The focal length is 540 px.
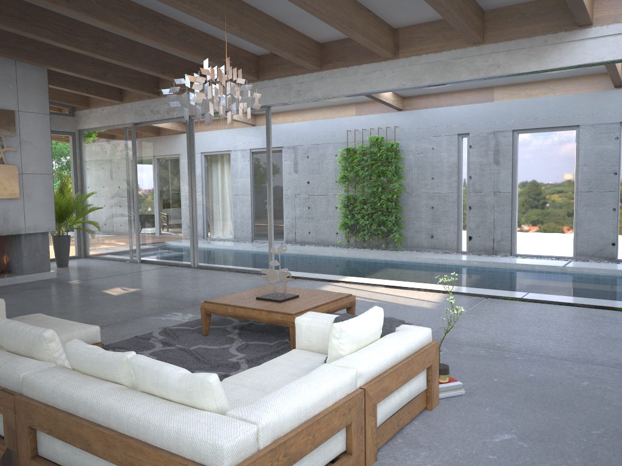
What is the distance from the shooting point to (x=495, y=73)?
649cm

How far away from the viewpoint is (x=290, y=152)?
13.6m

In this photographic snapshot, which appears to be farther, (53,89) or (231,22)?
(53,89)

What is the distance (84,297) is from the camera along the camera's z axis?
7.21m

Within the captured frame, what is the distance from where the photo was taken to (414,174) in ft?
38.4

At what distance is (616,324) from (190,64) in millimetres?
7145

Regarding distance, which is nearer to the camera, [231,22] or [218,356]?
[218,356]

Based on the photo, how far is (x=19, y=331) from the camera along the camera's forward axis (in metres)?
2.97

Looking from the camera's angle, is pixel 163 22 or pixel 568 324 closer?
pixel 568 324

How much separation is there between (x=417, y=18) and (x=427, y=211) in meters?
5.45

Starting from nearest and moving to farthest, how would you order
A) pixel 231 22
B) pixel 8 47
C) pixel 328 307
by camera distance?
pixel 328 307 → pixel 231 22 → pixel 8 47

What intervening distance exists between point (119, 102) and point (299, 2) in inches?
242

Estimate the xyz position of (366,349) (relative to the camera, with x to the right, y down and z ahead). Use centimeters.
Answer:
(30, 64, 294)

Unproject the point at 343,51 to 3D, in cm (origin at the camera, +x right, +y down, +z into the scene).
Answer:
(46, -256, 761)

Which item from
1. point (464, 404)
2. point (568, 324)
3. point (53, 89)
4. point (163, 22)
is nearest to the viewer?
point (464, 404)

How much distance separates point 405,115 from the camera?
11.7m

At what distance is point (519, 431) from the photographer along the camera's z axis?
308 cm

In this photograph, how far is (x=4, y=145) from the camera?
8162mm

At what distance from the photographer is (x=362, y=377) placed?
8.78 feet

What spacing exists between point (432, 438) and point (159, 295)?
5099mm

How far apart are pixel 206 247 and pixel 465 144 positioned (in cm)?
566

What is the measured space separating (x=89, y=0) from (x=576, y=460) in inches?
249

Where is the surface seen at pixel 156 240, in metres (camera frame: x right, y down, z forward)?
(-3.00, 0.15, 10.44)
